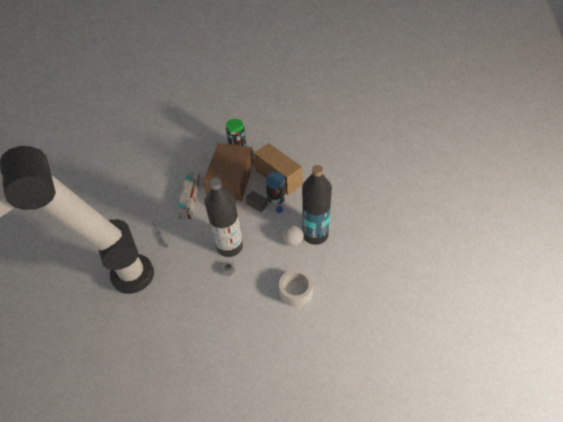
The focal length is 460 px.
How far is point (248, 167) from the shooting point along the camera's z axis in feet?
5.457

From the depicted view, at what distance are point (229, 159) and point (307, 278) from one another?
54.1 cm

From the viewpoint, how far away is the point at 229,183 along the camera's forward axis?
5.130 feet

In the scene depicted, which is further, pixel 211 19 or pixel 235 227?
pixel 211 19

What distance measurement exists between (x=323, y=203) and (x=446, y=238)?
0.458 m

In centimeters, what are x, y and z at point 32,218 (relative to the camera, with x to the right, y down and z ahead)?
(-86.6, 2.5, 161.0)

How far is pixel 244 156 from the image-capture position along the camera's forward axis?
1.645 meters

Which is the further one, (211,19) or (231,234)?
(211,19)

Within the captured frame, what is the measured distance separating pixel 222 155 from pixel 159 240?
14.78 inches

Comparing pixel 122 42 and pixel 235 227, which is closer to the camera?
pixel 235 227

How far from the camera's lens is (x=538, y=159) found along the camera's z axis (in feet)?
5.570

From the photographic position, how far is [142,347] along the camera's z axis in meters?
1.297

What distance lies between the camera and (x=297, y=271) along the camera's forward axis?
4.517 ft

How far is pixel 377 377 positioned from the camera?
3.998ft

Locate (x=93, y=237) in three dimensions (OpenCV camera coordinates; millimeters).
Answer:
(-487, 69, 1199)

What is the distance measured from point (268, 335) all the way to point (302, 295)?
148 millimetres

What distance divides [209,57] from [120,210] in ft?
3.155

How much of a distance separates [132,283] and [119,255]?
0.156 metres

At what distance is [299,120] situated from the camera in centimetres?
188.4

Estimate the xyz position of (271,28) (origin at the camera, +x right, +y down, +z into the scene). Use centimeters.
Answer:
(-4.9, -92.9, 234.0)

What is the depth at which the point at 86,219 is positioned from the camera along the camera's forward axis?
115.3cm
